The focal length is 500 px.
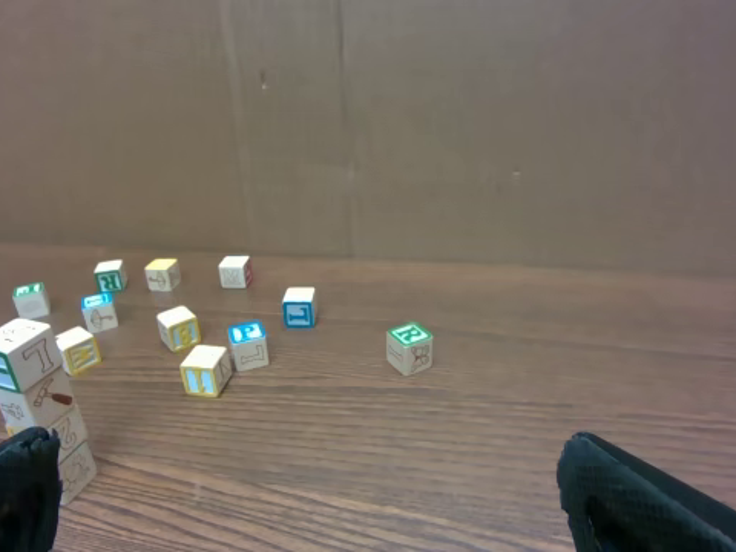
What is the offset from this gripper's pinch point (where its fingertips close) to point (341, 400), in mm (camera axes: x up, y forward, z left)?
(-64, 298, 13)

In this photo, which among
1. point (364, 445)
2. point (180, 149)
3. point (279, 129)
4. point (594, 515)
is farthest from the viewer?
point (180, 149)

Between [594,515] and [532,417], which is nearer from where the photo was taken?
[594,515]

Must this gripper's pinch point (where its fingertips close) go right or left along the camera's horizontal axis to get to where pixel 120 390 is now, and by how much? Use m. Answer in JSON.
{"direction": "left", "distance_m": 0.204}

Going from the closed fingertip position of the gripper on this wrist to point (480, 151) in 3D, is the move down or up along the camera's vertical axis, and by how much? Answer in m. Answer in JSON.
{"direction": "up", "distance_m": 0.172}

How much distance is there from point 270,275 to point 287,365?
19.9cm

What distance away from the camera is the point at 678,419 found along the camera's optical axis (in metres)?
0.37

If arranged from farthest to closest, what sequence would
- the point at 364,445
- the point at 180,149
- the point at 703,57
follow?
the point at 180,149, the point at 703,57, the point at 364,445

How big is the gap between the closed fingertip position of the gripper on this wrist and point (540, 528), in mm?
247

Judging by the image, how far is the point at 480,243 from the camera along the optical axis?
607mm

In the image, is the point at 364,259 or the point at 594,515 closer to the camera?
the point at 594,515

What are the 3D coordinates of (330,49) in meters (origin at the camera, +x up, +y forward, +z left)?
(0.252, 0.549, 0.042)

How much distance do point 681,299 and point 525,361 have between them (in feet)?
0.68

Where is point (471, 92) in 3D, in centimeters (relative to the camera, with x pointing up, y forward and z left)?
(19.4, 53.7, -10.8)

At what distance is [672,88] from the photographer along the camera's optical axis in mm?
501

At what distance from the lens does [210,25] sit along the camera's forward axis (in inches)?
22.30

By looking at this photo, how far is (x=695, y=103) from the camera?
0.50 metres

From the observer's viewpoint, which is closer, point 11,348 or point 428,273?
point 11,348

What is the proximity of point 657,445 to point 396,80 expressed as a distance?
0.42m

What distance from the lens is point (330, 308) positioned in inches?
20.85

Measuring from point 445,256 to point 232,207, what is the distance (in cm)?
29.1

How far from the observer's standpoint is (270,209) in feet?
2.14

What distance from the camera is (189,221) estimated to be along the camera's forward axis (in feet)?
2.27

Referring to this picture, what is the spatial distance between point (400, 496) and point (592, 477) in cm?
24.6

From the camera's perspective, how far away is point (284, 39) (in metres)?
0.56

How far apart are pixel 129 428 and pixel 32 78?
57.4cm

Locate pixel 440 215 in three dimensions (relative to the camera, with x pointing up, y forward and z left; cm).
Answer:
(7.2, 60.2, -8.5)
